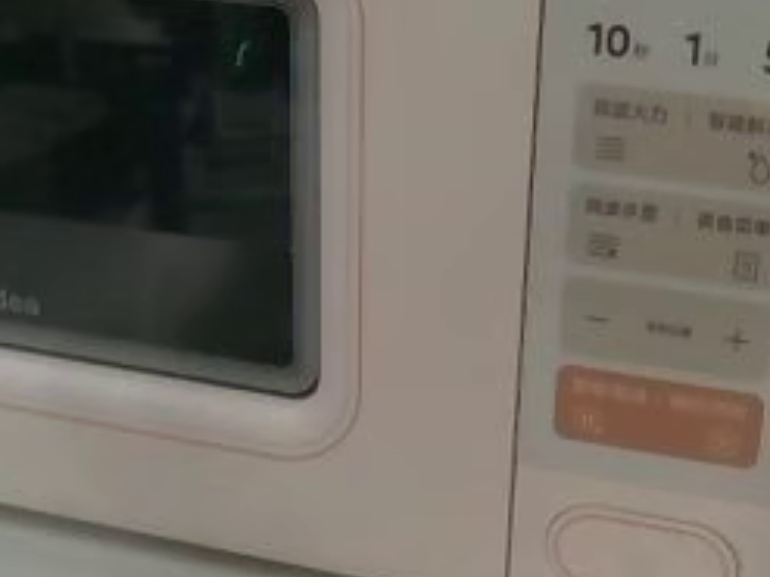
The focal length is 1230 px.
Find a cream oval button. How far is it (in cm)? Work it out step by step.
Pixel: (637, 556)
Opposite edges: (546, 539), (736, 573)
Apparent size = sqrt((736 - 546)**2 + (573 - 539)**2) = 193 px
True size ~ 5.7 cm
Distance from the camera = focal length * true size / apparent size = 1230 * 5.7 / 193 = 36.3 cm
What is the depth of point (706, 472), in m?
0.350
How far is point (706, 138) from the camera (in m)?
0.316
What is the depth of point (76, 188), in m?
0.374
